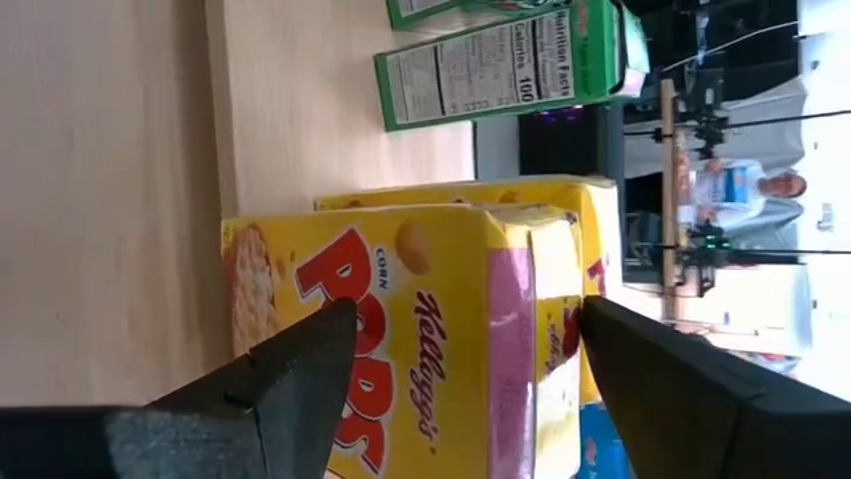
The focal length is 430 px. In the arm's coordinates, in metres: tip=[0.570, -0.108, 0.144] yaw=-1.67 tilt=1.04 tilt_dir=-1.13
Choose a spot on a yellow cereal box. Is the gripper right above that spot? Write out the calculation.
Yellow cereal box: at (414, 331)
Where the gripper would land: (477, 311)
Offset right in the picture ≈ -0.017 m
Offset up in the picture ≈ -0.004 m
Picture right, in the arm's axes = (cos(yaw), sin(yaw)) = (cos(-1.67), sin(-1.67)) = (-0.099, -0.995)
Picture up, in the arm's axes = (-sin(yaw), cos(yaw)) = (0.995, -0.099)
Move = offset right * picture right + offset up * picture up = -0.017 * (-0.099, -0.995) + (-0.004) * (0.995, -0.099) = (-0.002, 0.017) m
Target = tip + move = (0.570, -0.108) + (-0.002, 0.017) = (0.568, -0.091) m
Length of the move = sqrt((-0.002)^2 + 0.017^2) = 0.017 m
Lined up (within 0.02 m)? 0.017 < 0.02, so yes
